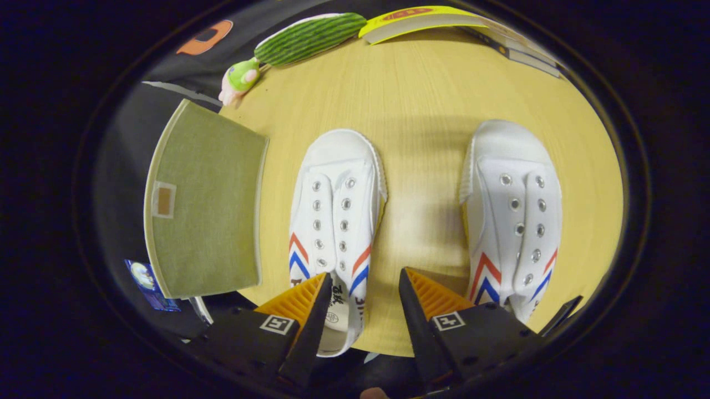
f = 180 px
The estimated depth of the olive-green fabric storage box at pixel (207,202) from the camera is 16 centimetres.
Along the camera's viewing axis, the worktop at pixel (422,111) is 18 centimetres out.
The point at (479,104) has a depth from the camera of 15 centimetres.
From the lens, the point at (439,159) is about 17 centimetres away.
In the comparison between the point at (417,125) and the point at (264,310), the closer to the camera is the point at (264,310).
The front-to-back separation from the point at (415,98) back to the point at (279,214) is 5 centimetres.
